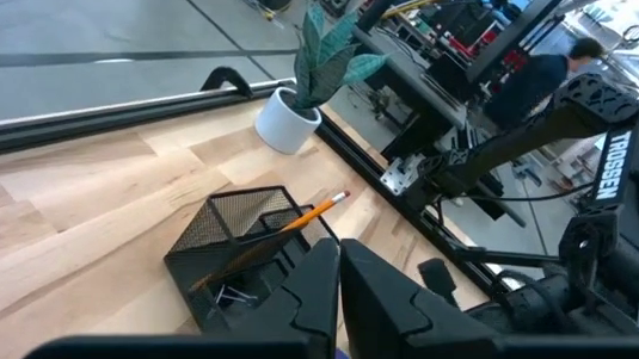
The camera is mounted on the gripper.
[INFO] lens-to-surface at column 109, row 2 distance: 2396 mm
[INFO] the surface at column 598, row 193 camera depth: 422 mm
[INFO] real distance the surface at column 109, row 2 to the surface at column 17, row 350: 2718 mm
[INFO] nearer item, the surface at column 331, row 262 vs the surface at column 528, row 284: the surface at column 331, row 262
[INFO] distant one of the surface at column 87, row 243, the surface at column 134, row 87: the surface at column 134, row 87
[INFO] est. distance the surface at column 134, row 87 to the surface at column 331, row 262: 2183 mm
